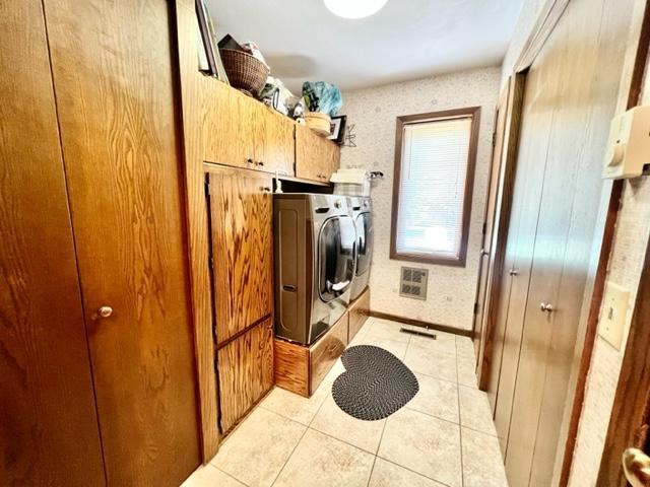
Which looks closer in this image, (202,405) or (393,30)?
(202,405)

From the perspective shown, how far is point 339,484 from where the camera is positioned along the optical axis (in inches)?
47.8

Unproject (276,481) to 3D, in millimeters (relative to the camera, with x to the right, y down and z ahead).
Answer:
(-241, 1190, 1227)

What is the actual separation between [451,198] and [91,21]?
8.73 feet

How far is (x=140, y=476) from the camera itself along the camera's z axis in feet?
3.41

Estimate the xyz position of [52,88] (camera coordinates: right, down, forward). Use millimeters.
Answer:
(-797, -453, 718)

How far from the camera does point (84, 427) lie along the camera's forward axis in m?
0.85

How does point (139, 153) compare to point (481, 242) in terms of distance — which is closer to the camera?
point (139, 153)

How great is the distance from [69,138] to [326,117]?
5.82 ft

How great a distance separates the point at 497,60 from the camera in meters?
2.10

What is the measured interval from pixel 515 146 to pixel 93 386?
2416 mm

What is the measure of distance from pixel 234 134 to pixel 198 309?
94 cm

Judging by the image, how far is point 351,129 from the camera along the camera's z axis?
278 centimetres

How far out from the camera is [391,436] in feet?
4.83

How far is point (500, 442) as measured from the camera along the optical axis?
1.40 m

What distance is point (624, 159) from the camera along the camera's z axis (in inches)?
18.3

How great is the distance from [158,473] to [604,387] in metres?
1.63

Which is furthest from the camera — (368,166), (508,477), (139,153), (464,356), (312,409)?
(368,166)

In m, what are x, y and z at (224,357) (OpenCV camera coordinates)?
(-0.57, 0.65, 1.39)

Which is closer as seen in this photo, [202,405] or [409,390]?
[202,405]

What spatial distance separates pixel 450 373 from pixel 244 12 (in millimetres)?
3062

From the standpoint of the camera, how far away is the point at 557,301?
84cm

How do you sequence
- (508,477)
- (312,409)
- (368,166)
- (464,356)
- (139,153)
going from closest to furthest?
(139,153), (508,477), (312,409), (464,356), (368,166)
